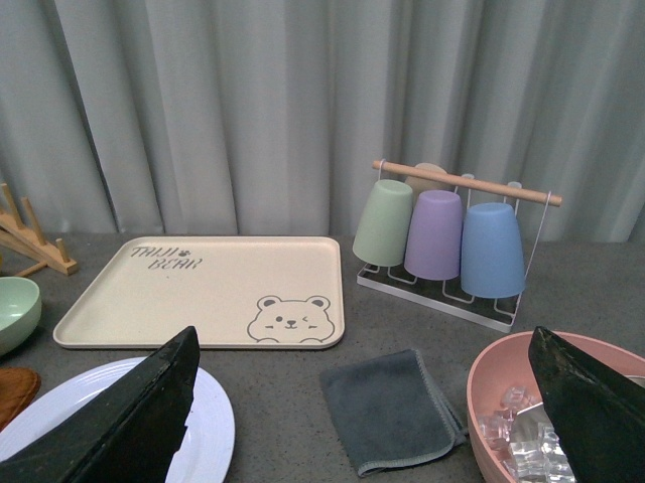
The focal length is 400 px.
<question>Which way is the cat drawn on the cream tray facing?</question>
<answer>The animal drawn on the cream tray is a bear rather than a cat, and its face is turned towards the viewer.</answer>
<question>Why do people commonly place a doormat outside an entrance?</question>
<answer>A doormat allows people to wipe dirt and moisture from their shoes before they enter.</answer>
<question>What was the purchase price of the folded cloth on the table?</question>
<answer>The purchase price of the cloth cannot be determined from the photo.</answer>
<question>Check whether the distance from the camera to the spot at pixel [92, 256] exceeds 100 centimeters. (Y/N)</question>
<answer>N.</answer>
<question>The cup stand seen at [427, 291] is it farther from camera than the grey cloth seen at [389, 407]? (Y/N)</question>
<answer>Y.</answer>
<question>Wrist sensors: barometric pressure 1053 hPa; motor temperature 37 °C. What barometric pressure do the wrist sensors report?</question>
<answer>The wrist sensors report a barometric pressure of 1053 hPa.</answer>
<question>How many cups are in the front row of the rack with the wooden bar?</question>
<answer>Three cups</answer>
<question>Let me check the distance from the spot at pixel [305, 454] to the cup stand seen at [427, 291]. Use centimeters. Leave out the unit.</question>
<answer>30.9</answer>
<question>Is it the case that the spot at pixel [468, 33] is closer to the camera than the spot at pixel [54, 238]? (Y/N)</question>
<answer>Y.</answer>
